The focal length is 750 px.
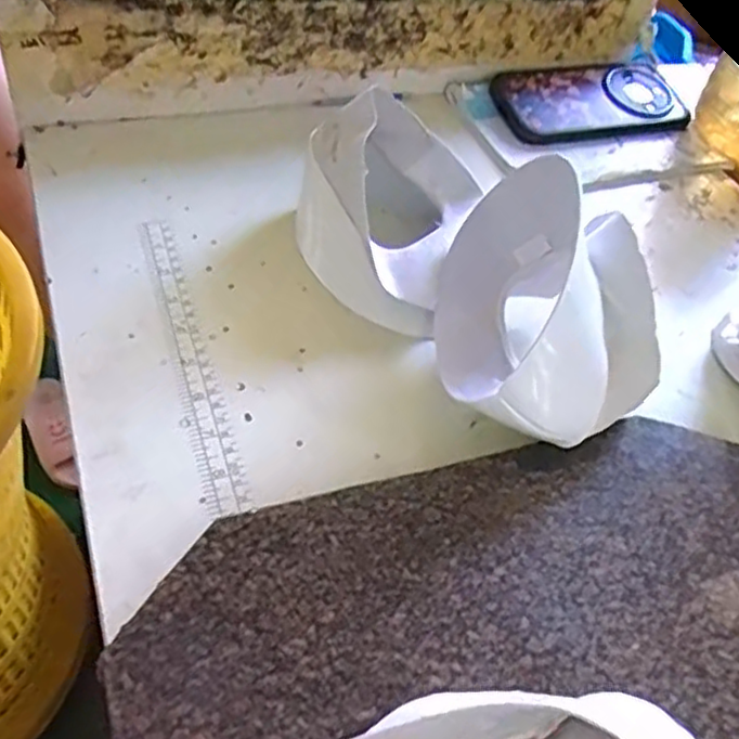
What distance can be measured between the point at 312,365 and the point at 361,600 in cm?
15.1

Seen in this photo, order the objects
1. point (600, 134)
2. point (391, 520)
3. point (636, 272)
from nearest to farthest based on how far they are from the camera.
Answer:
point (391, 520)
point (636, 272)
point (600, 134)

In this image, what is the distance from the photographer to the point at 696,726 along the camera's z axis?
1.010 ft

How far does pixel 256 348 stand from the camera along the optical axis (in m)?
0.433

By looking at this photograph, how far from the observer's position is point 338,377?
0.428m

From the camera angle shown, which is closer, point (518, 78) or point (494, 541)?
point (494, 541)

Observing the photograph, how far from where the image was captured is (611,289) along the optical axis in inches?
14.96

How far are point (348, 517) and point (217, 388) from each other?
4.40 inches

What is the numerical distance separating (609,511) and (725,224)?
0.323 metres

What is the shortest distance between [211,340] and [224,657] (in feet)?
0.623

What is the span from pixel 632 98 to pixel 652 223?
0.163 m

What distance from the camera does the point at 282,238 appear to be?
49.9cm

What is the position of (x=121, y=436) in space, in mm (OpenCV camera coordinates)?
(-126, 34, 382)

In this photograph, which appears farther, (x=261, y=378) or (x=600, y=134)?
(x=600, y=134)

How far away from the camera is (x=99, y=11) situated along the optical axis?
51.1cm

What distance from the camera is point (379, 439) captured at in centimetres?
40.3

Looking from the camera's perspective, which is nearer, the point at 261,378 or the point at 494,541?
the point at 494,541

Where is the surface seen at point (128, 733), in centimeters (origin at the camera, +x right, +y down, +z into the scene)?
(-8.9, 13.5, 27.7)

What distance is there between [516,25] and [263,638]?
0.544 meters

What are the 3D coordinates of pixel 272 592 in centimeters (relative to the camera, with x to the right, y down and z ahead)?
(-4.2, 9.5, 32.1)

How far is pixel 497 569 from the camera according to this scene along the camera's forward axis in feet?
1.122

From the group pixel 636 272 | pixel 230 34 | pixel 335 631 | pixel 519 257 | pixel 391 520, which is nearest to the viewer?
pixel 335 631

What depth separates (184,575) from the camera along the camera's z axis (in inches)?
12.62
